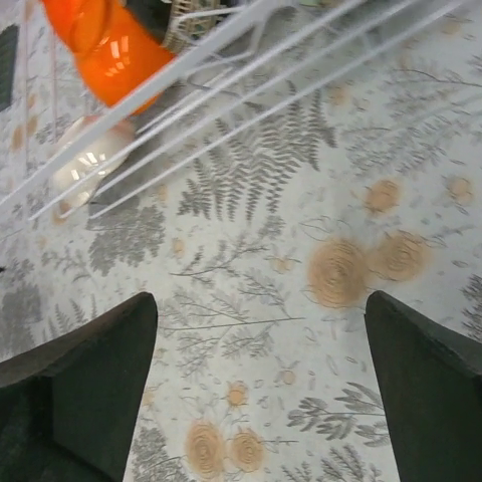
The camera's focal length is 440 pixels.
(1) does the gripper's pointing line pass within 40 mm of the rack located at <360, 27>
(Y/N)
Solution: N
(2) How far forward, along the gripper's axis, is the rack located at <360, 27> from the tips of the jaws?
Solution: Roughly 218 mm
